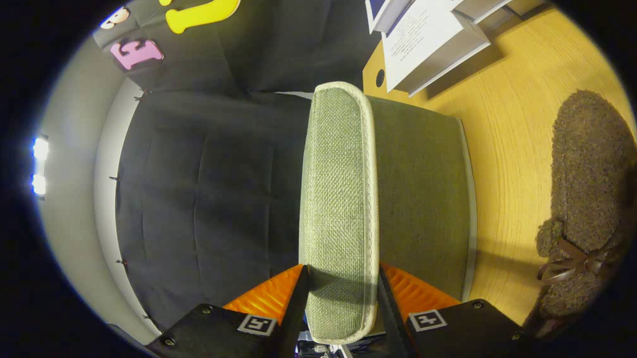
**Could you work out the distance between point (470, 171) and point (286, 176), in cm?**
roughly 79.4 cm

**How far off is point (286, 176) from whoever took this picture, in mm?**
roughly 913 mm

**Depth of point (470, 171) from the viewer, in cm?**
roughly 18.0 cm

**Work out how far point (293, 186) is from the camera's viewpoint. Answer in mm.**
roughly 909 mm

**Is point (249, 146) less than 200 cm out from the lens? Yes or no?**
yes

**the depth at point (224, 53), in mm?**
roughly 636 mm

